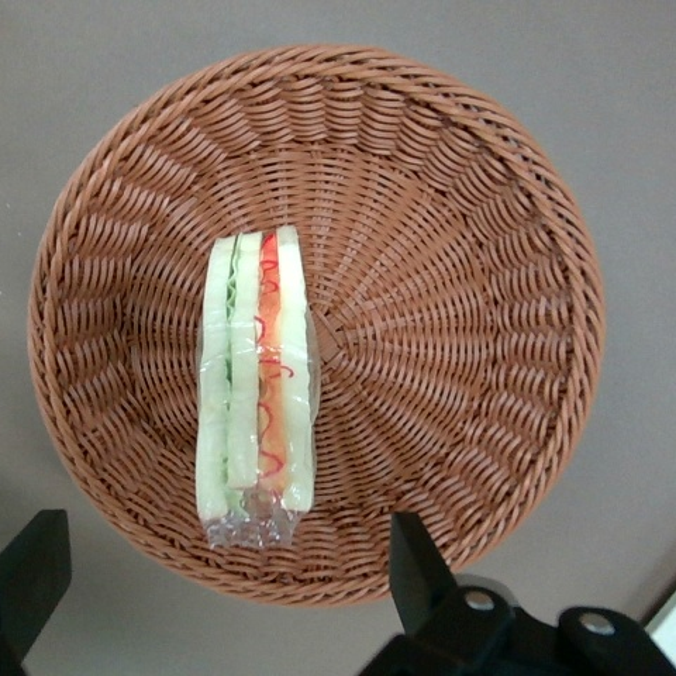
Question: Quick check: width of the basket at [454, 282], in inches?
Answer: 11.3 in

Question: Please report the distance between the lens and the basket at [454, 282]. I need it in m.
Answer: 0.305 m

